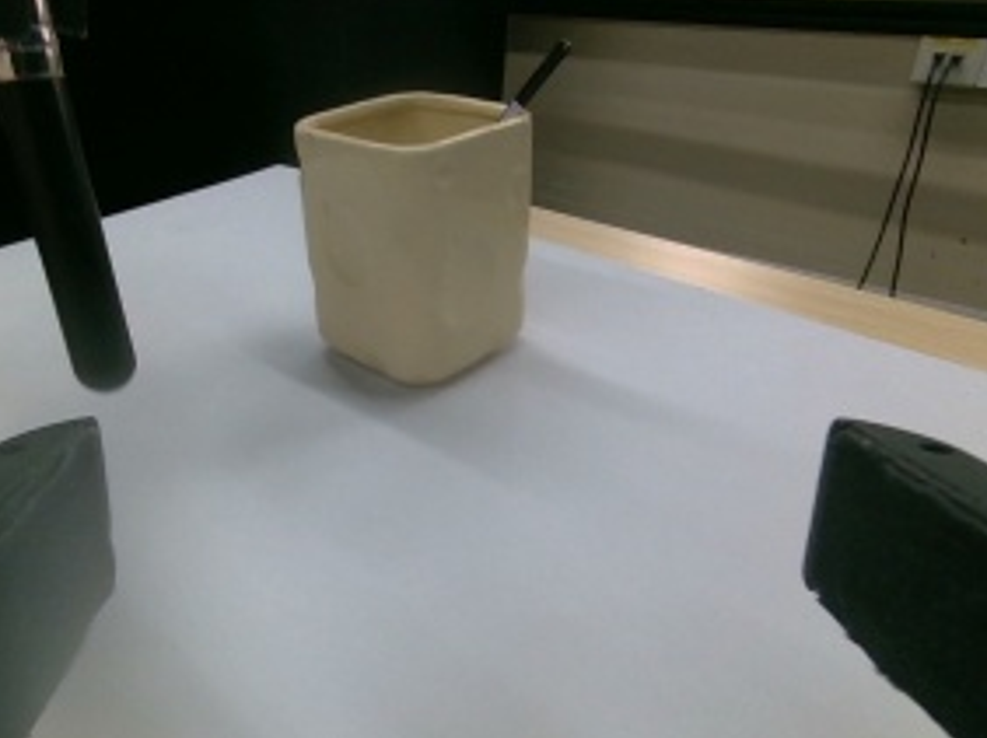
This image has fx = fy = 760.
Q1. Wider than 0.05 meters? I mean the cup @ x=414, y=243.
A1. yes

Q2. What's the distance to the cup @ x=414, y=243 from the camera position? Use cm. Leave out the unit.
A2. 29.7

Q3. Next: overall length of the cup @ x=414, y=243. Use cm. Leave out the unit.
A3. 13.9

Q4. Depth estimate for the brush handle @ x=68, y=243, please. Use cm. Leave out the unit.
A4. 17.9

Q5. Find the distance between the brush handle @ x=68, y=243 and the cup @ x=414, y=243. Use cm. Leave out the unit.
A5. 14.8

